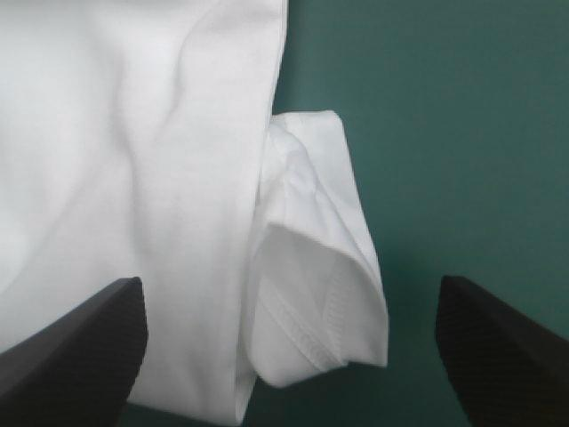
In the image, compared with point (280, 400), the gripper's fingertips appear higher.
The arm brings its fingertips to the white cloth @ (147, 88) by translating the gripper 5.6 cm to the left, 5.0 cm up and 7.7 cm forward.
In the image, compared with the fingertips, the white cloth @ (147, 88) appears higher.
